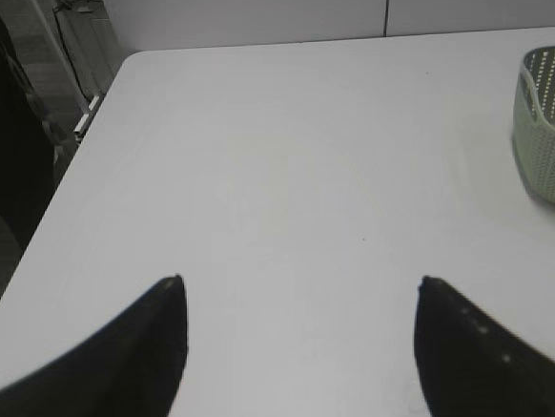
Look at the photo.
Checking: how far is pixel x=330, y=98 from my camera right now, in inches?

23 in.

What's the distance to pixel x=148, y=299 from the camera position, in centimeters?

11 cm.

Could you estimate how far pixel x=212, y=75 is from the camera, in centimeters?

64 cm.

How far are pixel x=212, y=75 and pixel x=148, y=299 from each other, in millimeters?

576 mm.

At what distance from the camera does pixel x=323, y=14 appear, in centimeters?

67 cm.

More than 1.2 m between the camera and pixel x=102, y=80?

No.

